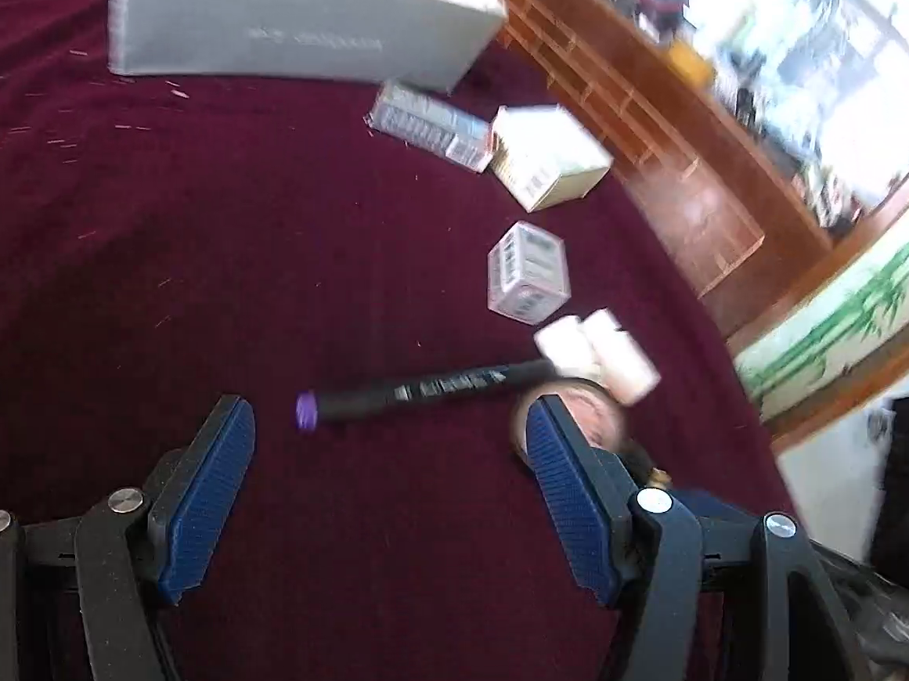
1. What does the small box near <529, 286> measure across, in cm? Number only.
4.8
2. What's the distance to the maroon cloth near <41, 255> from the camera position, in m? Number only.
0.187
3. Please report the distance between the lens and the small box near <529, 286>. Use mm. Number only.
262
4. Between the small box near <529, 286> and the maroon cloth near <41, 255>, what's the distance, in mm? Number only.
258
